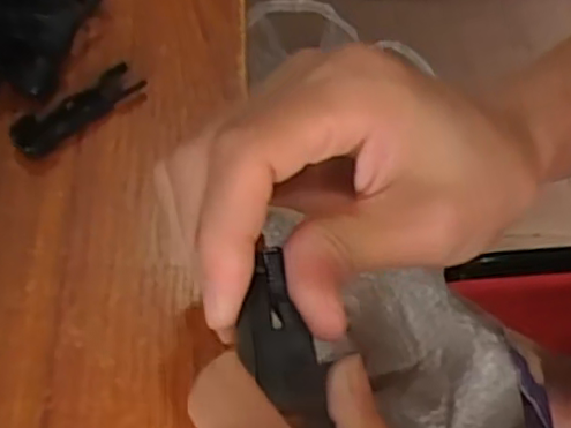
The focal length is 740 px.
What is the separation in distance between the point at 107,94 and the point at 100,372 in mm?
114

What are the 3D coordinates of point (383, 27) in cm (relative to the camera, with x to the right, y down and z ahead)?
(16.7, -31.9, 125.6)

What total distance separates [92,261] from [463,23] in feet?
3.770

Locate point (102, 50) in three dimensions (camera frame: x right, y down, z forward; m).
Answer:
(-0.077, -0.069, 0.308)

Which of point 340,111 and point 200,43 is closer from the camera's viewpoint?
point 340,111

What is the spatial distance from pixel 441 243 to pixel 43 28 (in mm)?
185

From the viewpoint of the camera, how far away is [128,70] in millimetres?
298

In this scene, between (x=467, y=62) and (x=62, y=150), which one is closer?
(x=62, y=150)

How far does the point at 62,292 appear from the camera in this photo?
0.817 feet

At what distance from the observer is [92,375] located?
9.24 inches

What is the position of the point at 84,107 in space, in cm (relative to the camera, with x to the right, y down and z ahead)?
(-7.9, -4.2, 28.7)

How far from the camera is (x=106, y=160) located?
0.282 metres

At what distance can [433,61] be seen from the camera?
130.3 centimetres

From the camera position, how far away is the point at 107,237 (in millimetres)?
263

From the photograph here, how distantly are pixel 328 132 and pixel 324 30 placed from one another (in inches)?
27.76

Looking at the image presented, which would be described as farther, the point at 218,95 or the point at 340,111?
the point at 218,95

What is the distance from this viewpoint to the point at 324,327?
174 mm

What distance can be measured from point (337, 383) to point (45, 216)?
0.459 feet

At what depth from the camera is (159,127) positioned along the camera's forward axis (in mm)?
291

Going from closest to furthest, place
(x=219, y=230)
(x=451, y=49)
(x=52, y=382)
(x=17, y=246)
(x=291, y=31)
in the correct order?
(x=219, y=230)
(x=52, y=382)
(x=17, y=246)
(x=291, y=31)
(x=451, y=49)

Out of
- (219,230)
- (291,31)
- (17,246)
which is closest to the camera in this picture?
(219,230)

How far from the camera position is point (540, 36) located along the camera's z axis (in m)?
1.317

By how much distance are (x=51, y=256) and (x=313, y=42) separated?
25.90 inches
